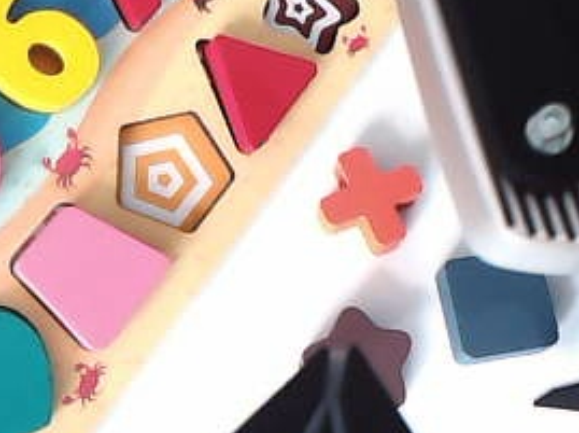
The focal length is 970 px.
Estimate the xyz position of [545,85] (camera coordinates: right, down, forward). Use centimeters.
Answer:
(3.3, -1.7, 12.5)

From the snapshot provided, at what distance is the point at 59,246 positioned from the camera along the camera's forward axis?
0.984 ft

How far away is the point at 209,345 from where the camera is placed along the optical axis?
0.32 meters

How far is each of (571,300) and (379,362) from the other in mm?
79

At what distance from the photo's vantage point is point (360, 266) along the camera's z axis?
338 millimetres

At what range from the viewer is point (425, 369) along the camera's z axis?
330 mm

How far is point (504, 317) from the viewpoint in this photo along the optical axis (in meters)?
0.33

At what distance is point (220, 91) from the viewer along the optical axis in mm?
326

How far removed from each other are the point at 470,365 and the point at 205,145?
0.385ft

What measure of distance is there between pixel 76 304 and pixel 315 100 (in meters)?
0.11

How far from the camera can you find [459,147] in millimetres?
130

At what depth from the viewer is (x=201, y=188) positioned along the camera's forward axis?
32.4 cm

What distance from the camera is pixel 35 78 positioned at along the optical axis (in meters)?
0.30

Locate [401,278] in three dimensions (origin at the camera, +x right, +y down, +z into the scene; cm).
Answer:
(3.9, 2.2, 33.9)

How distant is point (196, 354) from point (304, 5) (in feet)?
0.42

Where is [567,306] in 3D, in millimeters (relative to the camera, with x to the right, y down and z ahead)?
(101, 33, 347)
